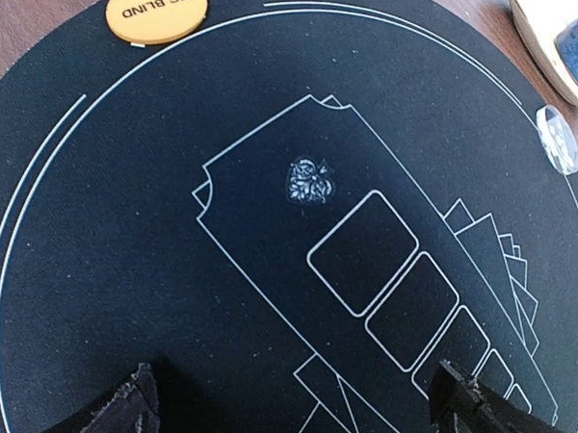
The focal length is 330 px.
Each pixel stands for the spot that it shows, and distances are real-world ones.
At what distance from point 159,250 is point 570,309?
0.864 feet

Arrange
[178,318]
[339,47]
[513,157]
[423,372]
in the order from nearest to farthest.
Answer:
1. [178,318]
2. [423,372]
3. [339,47]
4. [513,157]

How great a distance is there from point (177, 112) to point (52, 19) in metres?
0.093

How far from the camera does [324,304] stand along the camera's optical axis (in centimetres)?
11.8

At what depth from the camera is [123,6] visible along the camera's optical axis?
0.118 meters

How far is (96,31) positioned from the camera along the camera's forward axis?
0.115 metres

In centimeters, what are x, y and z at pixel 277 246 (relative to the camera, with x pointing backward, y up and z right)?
(-11.8, -1.1, -0.4)

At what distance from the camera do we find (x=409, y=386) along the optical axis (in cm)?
12.1

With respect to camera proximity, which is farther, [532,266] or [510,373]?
[532,266]

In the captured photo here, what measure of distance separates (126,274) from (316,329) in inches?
2.76

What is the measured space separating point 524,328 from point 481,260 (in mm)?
58

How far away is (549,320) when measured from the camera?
158 millimetres

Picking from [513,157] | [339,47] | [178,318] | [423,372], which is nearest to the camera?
[178,318]

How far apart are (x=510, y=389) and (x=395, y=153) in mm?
148

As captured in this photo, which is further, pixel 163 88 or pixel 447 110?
pixel 447 110

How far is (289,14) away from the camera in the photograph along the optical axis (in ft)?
0.484

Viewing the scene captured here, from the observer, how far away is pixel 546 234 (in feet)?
0.568

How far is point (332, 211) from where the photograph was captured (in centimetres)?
12.8

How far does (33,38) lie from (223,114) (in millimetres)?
109

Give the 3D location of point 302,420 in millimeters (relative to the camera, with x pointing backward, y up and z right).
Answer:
(-106, -76, 5)

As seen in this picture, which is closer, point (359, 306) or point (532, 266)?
point (359, 306)

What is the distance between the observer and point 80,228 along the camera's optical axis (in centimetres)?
9.8

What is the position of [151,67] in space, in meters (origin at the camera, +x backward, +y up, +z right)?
(-0.119, 0.062, -0.058)
